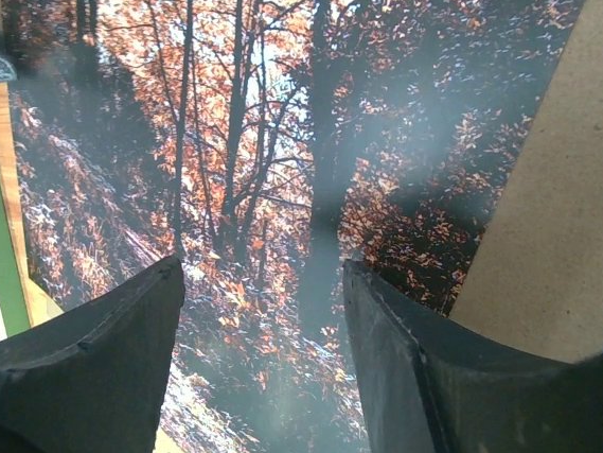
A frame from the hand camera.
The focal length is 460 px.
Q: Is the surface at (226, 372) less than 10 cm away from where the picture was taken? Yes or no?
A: No.
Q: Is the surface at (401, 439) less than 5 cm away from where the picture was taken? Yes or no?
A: No.
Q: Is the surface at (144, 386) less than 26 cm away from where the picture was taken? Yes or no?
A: Yes.
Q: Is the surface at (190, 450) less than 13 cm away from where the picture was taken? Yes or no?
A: No.
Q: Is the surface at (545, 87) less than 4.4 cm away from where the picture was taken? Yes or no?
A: No.
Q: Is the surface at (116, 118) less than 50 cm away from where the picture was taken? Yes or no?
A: Yes.
